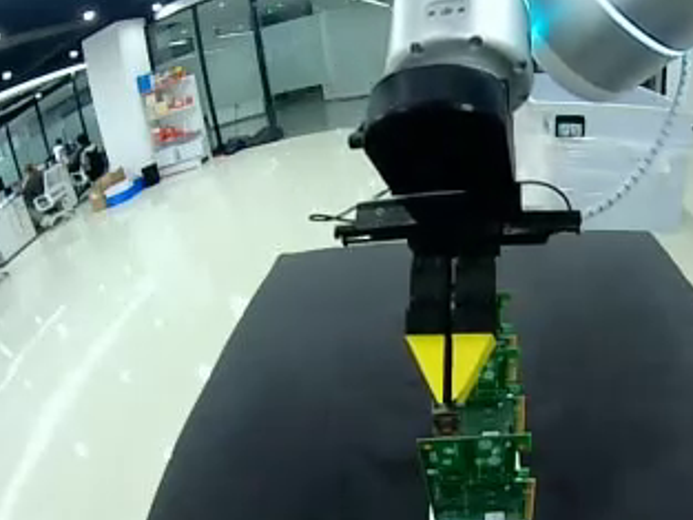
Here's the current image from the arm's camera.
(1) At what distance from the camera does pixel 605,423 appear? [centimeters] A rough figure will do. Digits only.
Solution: 38
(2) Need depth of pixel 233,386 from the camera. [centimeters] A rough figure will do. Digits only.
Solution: 57
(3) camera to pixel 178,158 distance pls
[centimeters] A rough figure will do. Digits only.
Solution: 609
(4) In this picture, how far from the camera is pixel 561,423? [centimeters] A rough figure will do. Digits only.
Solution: 40
